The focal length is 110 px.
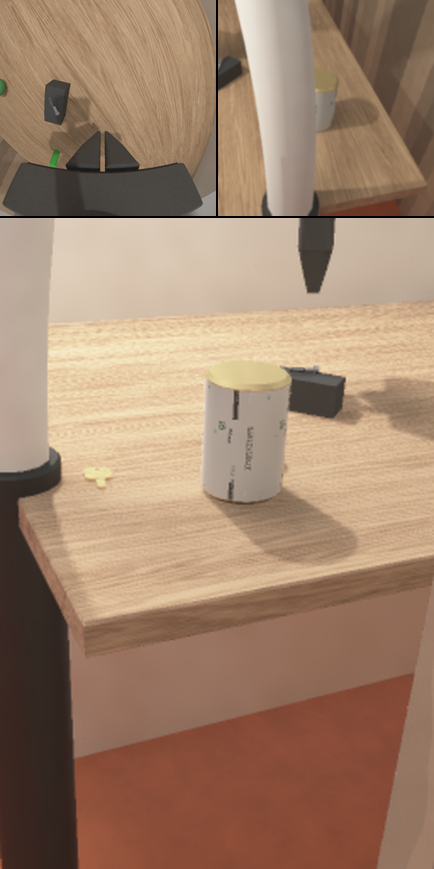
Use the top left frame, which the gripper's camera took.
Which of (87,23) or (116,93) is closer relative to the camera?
(87,23)

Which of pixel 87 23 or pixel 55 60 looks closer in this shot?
pixel 87 23

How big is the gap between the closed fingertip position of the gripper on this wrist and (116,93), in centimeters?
11.4

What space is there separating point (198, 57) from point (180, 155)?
384 mm

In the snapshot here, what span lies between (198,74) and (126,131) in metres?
0.24

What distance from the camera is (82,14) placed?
0.14 m

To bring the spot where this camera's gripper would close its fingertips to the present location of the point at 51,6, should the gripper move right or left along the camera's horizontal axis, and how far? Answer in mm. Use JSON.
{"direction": "left", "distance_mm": 96}

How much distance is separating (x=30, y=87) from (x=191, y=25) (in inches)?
15.29

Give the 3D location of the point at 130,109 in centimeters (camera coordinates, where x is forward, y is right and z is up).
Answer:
(24.2, 5.1, -0.2)

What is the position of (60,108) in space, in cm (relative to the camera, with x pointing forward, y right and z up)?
(18.7, -8.5, -0.1)

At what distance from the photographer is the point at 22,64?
0.562ft

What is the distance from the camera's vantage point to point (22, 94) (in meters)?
0.20

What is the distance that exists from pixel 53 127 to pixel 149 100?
243mm

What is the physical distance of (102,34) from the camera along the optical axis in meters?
0.16

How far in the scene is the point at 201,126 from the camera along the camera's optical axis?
298 millimetres

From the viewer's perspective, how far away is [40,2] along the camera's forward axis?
11.2 centimetres

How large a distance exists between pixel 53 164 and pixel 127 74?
296 mm

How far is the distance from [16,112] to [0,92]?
0.08 m

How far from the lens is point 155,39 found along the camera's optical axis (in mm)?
169

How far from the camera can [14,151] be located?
1.765 feet

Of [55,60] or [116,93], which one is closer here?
[55,60]

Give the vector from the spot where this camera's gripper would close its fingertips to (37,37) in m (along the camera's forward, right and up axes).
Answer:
(0.022, -0.126, 0.168)

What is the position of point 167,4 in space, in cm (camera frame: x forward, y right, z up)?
(12.8, 12.2, 20.5)

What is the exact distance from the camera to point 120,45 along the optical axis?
0.574 ft
